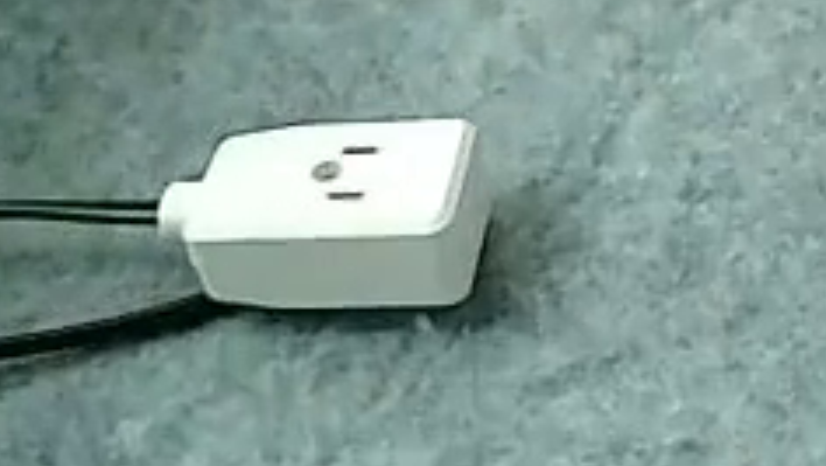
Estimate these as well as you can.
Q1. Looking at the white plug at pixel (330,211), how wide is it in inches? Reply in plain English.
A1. Around 1.3in, I'd say.

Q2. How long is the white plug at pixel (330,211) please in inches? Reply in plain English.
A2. 2.3in end to end.

